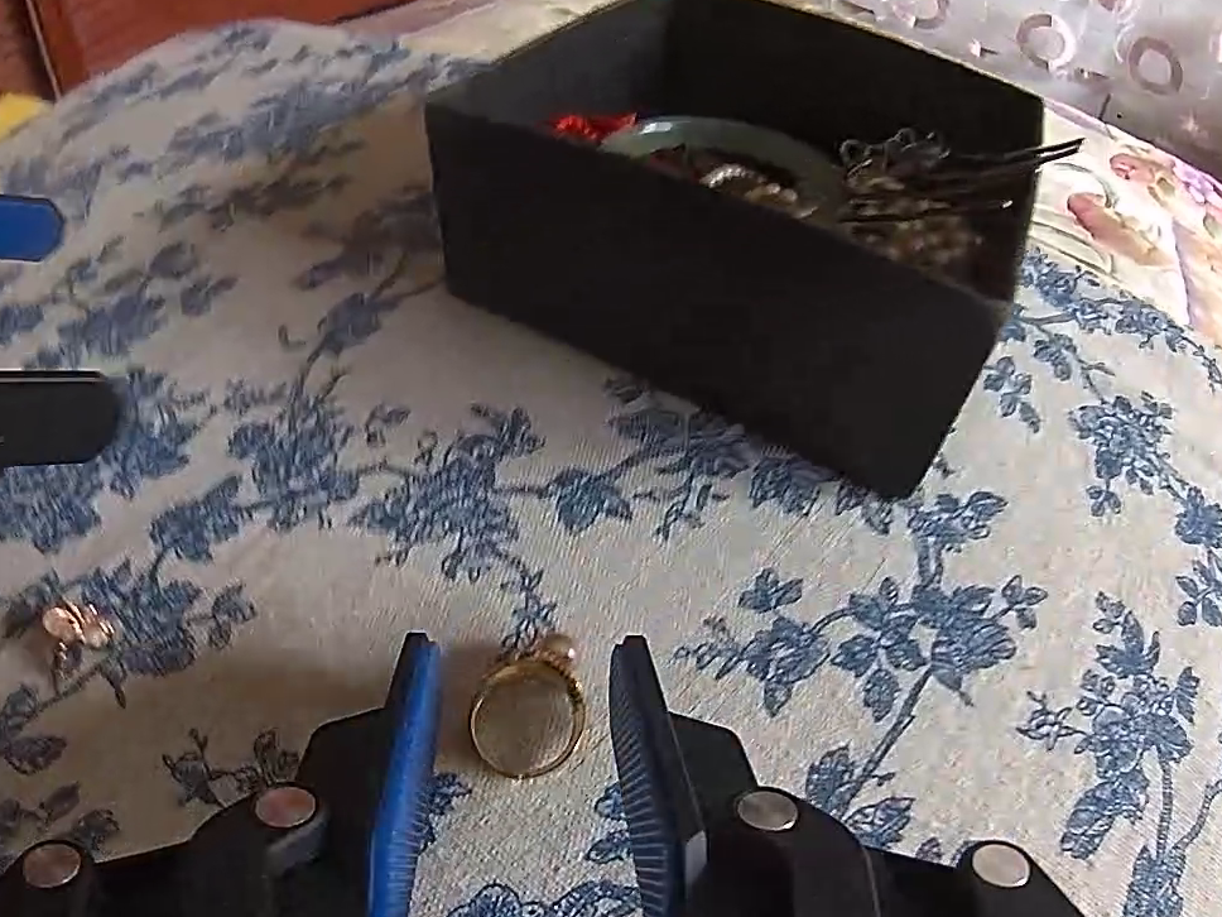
**If only the left half of the picture were blacked out, would the blue-flowered cloth at (1156,634) be mostly blacked out too?
A) no B) yes**
A)

**Moving the black box at (847,355) away from the photo's centre by pulling: which side is the puller on, right or left?
A) left B) right**
B)

**If this photo were rotated 360 degrees, which side would the blue-flowered cloth at (1156,634) be on, left or right?
A) right B) left**
A)

